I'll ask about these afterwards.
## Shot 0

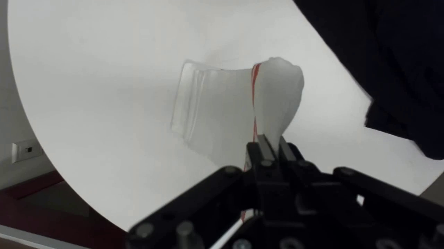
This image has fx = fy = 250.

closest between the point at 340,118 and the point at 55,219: the point at 340,118
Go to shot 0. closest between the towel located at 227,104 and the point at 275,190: the point at 275,190
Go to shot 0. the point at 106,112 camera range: 533 mm
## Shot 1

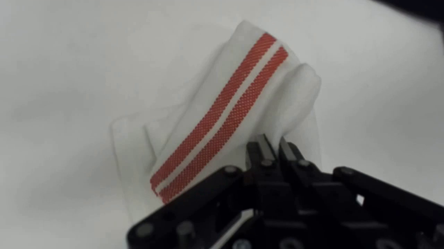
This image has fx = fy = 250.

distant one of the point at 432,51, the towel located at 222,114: the point at 432,51
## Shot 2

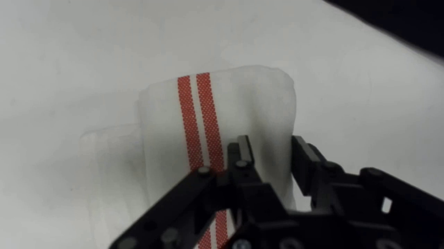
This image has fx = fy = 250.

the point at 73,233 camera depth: 246 mm
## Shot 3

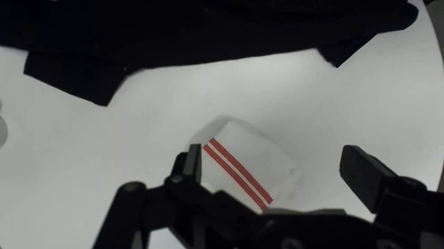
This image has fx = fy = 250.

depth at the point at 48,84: 482 mm
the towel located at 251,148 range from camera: 421 mm
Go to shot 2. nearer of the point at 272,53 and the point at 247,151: the point at 247,151
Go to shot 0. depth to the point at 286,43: 451 mm
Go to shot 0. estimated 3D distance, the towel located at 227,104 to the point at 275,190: 357 mm
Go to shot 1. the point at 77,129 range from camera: 238 mm
